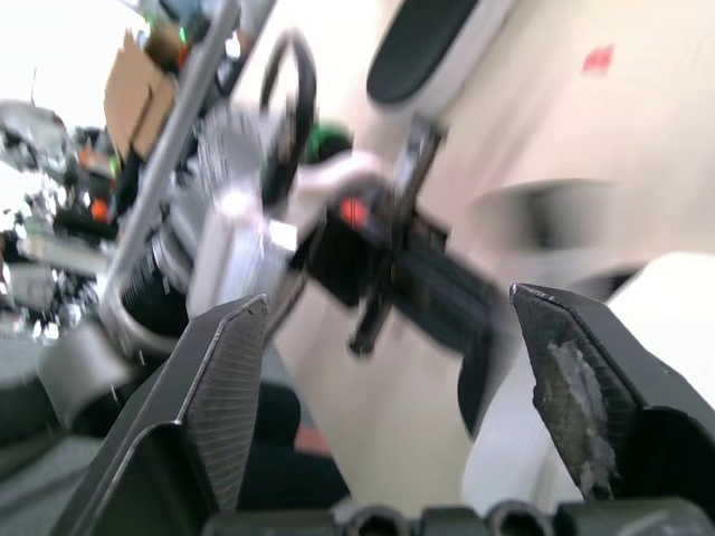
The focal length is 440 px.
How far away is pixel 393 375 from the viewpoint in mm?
230

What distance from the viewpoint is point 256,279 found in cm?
12.1

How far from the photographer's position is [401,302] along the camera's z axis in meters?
0.176

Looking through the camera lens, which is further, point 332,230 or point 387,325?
point 387,325

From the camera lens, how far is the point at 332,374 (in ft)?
0.887

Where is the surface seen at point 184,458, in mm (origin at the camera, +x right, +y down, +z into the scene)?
(-25, 27, 62)

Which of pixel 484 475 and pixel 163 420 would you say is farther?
pixel 484 475

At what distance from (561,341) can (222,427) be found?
0.061 meters

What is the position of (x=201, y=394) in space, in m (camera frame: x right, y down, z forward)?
(-0.024, 0.019, 0.066)

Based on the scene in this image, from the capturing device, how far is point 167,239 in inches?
8.79

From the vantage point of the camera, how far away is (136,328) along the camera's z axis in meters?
0.248

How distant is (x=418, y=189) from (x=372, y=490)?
152 millimetres

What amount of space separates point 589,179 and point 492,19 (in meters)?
0.125

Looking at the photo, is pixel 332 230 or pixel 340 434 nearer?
pixel 332 230

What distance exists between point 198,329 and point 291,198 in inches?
3.19

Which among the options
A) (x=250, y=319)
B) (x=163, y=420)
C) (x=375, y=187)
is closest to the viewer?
(x=163, y=420)

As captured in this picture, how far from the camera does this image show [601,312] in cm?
7.8

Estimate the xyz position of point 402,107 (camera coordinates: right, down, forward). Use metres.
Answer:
(0.027, -0.102, 0.271)

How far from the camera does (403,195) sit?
163 millimetres

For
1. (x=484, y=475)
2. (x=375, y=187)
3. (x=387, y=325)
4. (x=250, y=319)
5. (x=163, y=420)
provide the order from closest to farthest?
(x=163, y=420) → (x=250, y=319) → (x=484, y=475) → (x=375, y=187) → (x=387, y=325)

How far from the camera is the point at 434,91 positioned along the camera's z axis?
25.9 centimetres

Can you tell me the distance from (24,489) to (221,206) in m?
0.254

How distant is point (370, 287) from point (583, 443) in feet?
0.370
